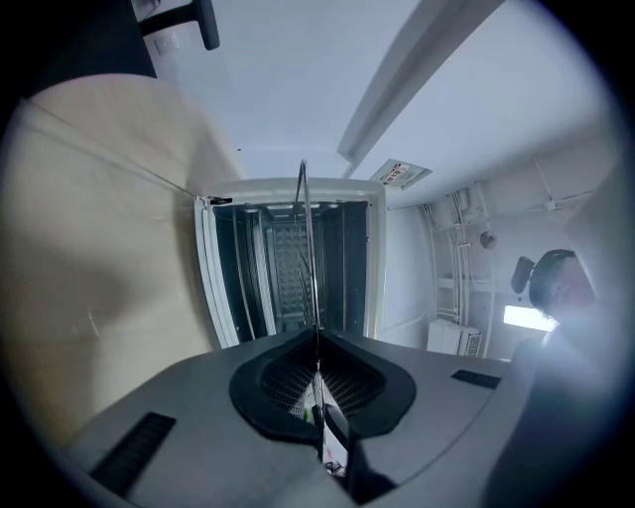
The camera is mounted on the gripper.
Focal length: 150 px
> Checking: how far is point (450, 215) from point (359, 143)? (in cm) Answer in JSON.
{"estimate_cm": 174}
> Find the distance between point (370, 219) and the camera. (in cm) Answer in JSON.
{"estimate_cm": 21}
> camera distance: point (411, 179) less than point (450, 215)? Answer in JSON.
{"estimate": true}
> is point (338, 132) behind point (409, 338) depth-wise
Answer in JSON.
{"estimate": false}
> At what distance from the camera does point (359, 143) appear? (in cm) Answer in JSON.
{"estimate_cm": 103}
